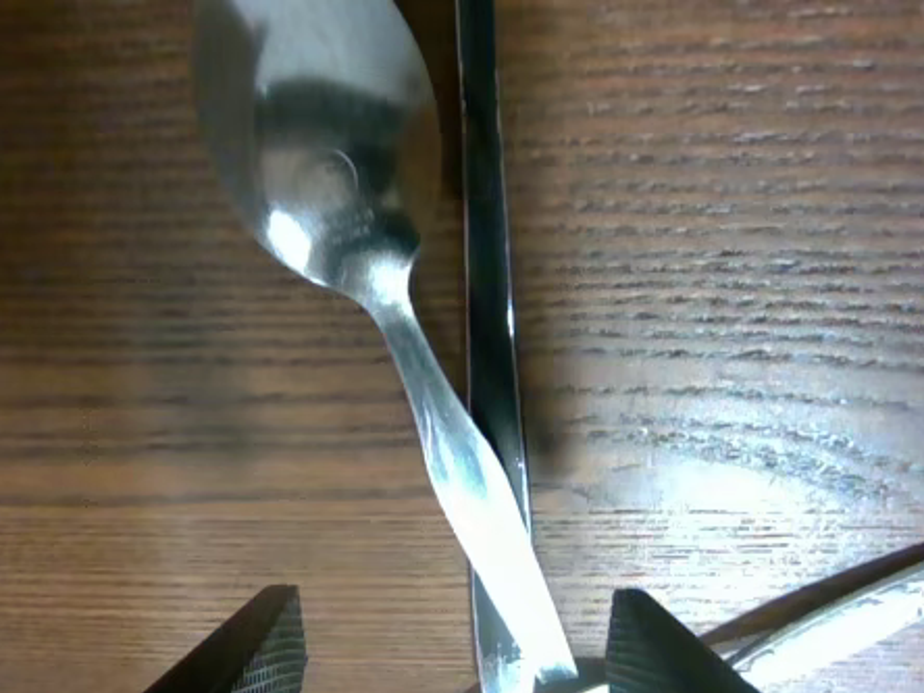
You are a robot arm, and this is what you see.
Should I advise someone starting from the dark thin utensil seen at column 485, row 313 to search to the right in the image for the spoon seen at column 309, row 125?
No.
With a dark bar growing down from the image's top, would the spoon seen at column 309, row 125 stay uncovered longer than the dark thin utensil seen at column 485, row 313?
No.
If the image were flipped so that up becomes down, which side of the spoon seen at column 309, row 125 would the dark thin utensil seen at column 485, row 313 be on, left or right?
Right.
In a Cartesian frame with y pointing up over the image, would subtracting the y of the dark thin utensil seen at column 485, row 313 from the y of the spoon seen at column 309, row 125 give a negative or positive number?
Positive.
